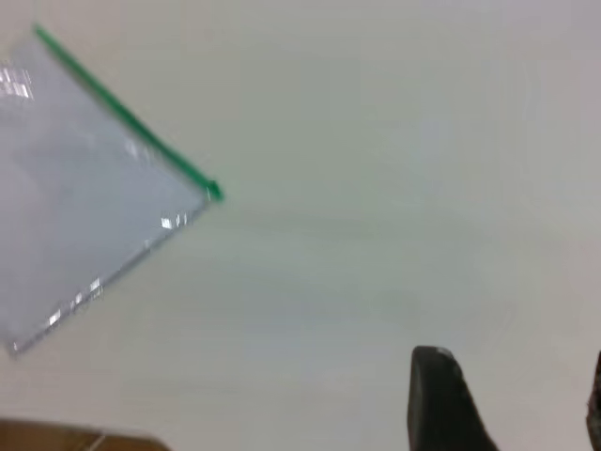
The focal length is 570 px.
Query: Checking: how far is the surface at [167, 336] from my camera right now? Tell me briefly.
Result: It's 505 millimeters away.
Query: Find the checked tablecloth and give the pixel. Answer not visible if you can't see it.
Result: not visible
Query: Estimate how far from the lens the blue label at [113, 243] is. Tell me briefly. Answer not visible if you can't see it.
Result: not visible
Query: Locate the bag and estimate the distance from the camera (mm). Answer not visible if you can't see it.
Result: [75, 188], 591 millimeters
